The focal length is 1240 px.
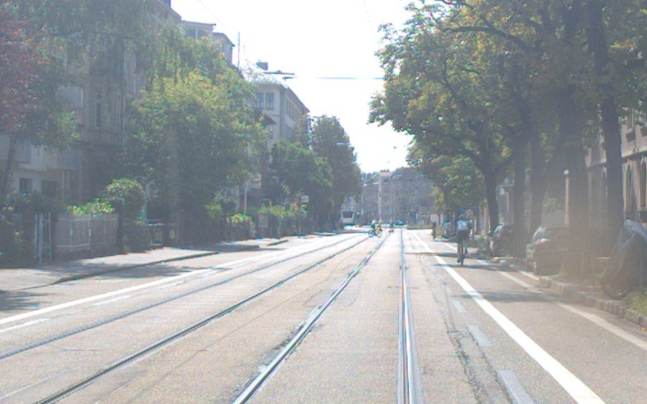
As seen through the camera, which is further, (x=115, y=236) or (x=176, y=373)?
(x=115, y=236)

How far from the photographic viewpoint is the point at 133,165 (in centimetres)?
6502

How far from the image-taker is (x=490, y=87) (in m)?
47.3

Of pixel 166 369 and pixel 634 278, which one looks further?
pixel 634 278

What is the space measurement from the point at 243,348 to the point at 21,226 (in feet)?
87.1

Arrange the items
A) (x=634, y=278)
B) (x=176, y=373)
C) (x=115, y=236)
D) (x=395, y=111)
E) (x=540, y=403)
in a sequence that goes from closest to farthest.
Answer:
(x=540, y=403) < (x=176, y=373) < (x=634, y=278) < (x=115, y=236) < (x=395, y=111)

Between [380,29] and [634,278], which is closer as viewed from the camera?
[634,278]

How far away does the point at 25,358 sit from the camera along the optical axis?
13.9 meters

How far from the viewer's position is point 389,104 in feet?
209

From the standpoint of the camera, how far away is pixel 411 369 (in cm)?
1324

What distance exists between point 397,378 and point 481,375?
0.89 meters

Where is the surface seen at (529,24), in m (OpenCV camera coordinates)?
(5.52, -4.54, 33.04)

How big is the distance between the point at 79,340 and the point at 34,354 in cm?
163

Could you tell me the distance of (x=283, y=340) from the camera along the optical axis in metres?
16.1

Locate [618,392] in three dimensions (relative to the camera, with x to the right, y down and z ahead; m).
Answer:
(2.77, 1.71, 11.43)

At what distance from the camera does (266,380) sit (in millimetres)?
12183

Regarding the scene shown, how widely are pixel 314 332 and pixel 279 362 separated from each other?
147 inches

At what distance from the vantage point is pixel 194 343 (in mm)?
15459

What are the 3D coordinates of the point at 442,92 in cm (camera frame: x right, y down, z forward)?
(511, -450, 5326)

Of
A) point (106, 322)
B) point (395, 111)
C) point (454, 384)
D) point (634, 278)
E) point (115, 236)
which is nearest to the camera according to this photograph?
point (454, 384)

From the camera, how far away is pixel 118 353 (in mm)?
14422

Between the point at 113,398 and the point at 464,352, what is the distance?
5.44 metres

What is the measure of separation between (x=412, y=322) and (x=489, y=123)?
3897cm
